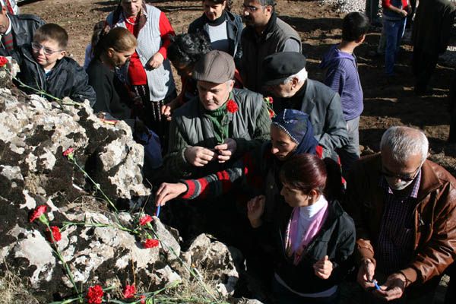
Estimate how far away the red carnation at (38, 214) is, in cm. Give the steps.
Opposite edges: (29, 219), (47, 205)
Actual size ~ 11.8 cm
Size in pixels = sqrt((47 - 29)**2 + (219 - 205)**2) = 23 px
Focal length ~ 500 px
Distance = focal length * actual size / size in pixels = 500 * 11.8 / 23 = 256.5 cm
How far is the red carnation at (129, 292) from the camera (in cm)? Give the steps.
Opposite edges: (129, 284), (129, 298)
Actual size ~ 7.5 cm
Size in pixels = 298 - 284 = 14 px
Distance = focal length * actual size / size in pixels = 500 * 7.5 / 14 = 267.9 cm
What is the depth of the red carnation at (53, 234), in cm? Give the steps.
Opposite edges: (52, 225), (52, 242)
Actual size ~ 8.8 cm
Size in pixels = 242 - 225 = 17 px
Distance = focal length * actual size / size in pixels = 500 * 8.8 / 17 = 258.8 cm
